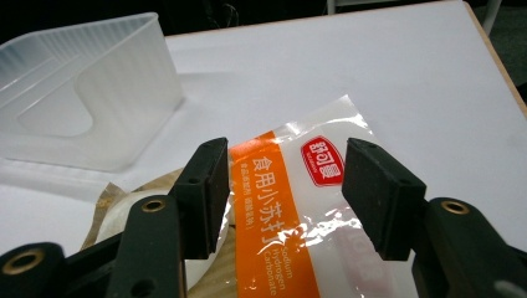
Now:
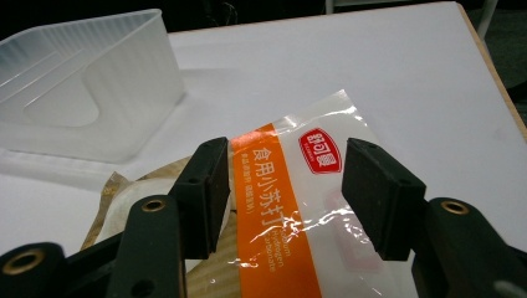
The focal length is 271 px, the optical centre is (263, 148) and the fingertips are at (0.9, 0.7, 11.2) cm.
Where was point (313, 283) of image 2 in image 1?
out of view
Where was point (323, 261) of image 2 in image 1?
[328, 283]
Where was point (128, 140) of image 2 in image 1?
[124, 149]
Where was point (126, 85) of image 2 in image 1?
[121, 91]
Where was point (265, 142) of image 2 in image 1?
[265, 150]
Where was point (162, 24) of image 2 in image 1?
[158, 28]
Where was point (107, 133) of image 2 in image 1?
[102, 142]
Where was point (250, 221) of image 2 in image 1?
[249, 238]
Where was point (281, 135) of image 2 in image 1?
[282, 144]
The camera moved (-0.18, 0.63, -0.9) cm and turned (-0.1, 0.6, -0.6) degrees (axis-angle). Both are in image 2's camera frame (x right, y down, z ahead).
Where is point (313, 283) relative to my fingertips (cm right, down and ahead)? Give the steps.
Same point in image 1: out of view, so can't triangulate
Estimated depth: about 12.4 cm
Right of the camera = (x - centre x) * depth / focal length = (313 - 263) * 12.4 / 271 = 2.3 cm
Down from the camera = (y - centre y) * depth / focal length = (283 - 148) * 12.4 / 271 = 6.2 cm
From the fingertips = (right, down, depth) - fingertips = (2.3, 6.2, 12.4) - (0.9, 0.7, 11.2) = (1.4, 5.5, 1.2) cm
Between the fingers? no
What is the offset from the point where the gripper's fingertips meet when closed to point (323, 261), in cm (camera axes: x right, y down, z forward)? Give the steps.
Same point in image 1: (328, 283)
Lens distortion: small
Without the rotation = (328, 283) rotated by (0.1, -0.6, 0.6) degrees = (324, 283)
Shift in y = 283 - 261 = 22 px
Pixels from centre = 283 - 148 = 135 px
Depth = (focal length * move down - pixels from centre * move ahead) / shift = (271 * 0.63 - 135 * (-0.9)) / 22 = (170.73 - (-121.5)) / 22 = 292.23 / 22 = 13.3 cm
Right of the camera = (x - centre x) * depth / focal length = (323 - 263) * 13.3 / 271 = 2.9 cm
Down from the camera = (y - centre y) * depth / focal length = (261 - 148) * 13.3 / 271 = 5.5 cm
From the fingertips = (right, down, depth) - fingertips = (2.9, 5.5, 13.3) - (0.9, 0.7, 11.2) = (2.0, 4.8, 2.1) cm
Between the fingers? no
